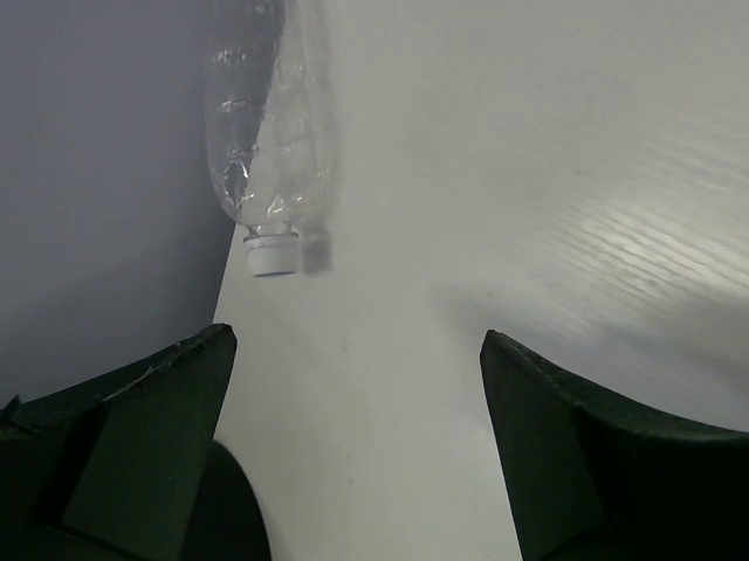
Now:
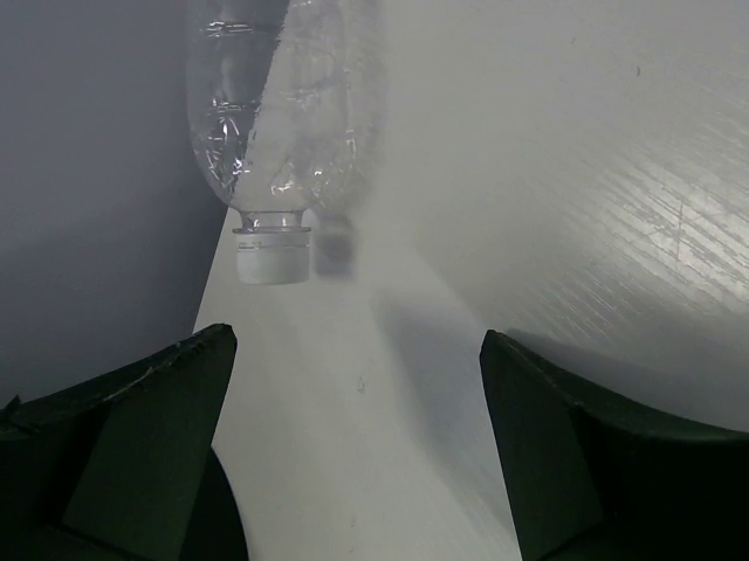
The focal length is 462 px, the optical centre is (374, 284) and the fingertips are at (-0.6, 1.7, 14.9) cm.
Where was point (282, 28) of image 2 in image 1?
[265, 102]
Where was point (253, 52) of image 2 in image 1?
[250, 118]
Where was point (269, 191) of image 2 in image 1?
[266, 213]
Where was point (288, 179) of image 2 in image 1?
[279, 204]
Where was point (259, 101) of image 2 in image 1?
[255, 147]
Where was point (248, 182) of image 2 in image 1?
[251, 205]
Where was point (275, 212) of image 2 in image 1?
[273, 222]
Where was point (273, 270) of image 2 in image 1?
[275, 263]
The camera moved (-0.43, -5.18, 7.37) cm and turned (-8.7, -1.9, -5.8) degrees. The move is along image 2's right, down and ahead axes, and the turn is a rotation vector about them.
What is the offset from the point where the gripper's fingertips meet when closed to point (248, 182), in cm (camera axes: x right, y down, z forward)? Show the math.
In image 1: (251, 205)
Lens distortion: small
Corrected for the turn = (251, 205) rotated by (8.7, 1.9, 5.8) degrees = (275, 119)
Parallax in y = 119 - 182 = -63 px
Pixels from centre = 119 - 284 = -165 px
Depth = (focal length × move down - pixels from centre × move ahead) / parallax = (462 × (-5.18) - (-165) × 7.37) / (-63) = (-2393.16 - (-1216.05)) / (-63) = -1177.11 / (-63) = 18.7 cm
Right of the camera = (x - centre x) × depth / focal length = (248 - 374) × 18.7 / 462 = -5.1 cm
Down from the camera = (y - centre y) × depth / focal length = (182 - 284) × 18.7 / 462 = -4.1 cm
Offset = (right, down, depth) - fingertips = (-5.1, -4.1, 18.7) - (-0.6, 1.7, 14.9) = (-4.5, -5.8, 3.8) cm
If I closed now, would that point be between the fingertips? no
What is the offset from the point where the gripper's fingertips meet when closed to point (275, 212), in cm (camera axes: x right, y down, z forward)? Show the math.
In image 1: (273, 222)
Lens distortion: small
Corrected for the turn = (273, 222) rotated by (8.7, 1.9, 5.8) degrees = (296, 140)
Parallax in y = 140 - 212 = -72 px
Pixels from centre = 140 - 284 = -144 px
Depth = (focal length × move down - pixels from centre × move ahead) / parallax = (462 × (-5.18) - (-144) × 7.37) / (-72) = (-2393.16 - (-1061.28)) / (-72) = -1331.88 / (-72) = 18.5 cm
Right of the camera = (x - centre x) × depth / focal length = (275 - 374) × 18.5 / 462 = -4.0 cm
Down from the camera = (y - centre y) × depth / focal length = (212 - 284) × 18.5 / 462 = -2.9 cm
Offset = (right, down, depth) - fingertips = (-4.0, -2.9, 18.5) - (-0.6, 1.7, 14.9) = (-3.4, -4.6, 3.6) cm
If I closed now, would that point be between the fingertips? no
